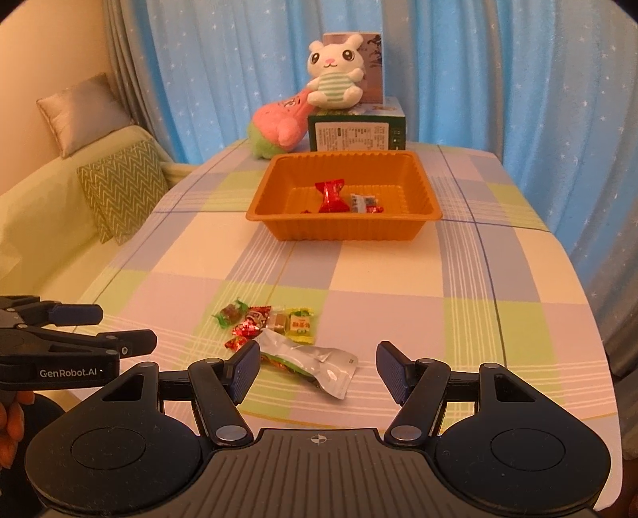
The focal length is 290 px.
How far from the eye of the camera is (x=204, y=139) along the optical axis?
1275 millimetres

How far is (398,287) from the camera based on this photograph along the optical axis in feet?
1.22

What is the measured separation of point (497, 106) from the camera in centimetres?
59.9

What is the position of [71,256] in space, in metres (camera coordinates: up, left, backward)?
(0.093, 1.149, -1.039)

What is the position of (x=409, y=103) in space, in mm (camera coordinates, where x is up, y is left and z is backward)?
(487, -256, -713)

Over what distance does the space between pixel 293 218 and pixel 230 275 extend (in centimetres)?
12.2

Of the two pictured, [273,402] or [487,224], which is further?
[487,224]

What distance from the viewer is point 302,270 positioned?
0.41 m

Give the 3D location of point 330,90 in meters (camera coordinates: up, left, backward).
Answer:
(0.385, -0.026, -0.534)

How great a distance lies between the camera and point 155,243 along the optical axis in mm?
494

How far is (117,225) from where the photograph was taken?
1.08 metres

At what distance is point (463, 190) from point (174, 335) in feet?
1.87

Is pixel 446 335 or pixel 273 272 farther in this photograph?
pixel 273 272

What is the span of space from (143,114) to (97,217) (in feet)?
2.04

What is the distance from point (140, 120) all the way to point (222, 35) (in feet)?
2.42

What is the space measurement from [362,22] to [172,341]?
0.96 meters

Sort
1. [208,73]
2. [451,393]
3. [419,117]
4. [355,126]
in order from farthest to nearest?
[208,73] → [419,117] → [355,126] → [451,393]

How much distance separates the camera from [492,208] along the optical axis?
19.14 inches

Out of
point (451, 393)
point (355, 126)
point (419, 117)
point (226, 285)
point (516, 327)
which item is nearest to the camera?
point (451, 393)

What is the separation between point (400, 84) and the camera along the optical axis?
2.241 feet

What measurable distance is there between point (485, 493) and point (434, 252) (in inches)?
16.21

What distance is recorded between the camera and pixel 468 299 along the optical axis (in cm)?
34.7

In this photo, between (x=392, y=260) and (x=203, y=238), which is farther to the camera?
(x=203, y=238)
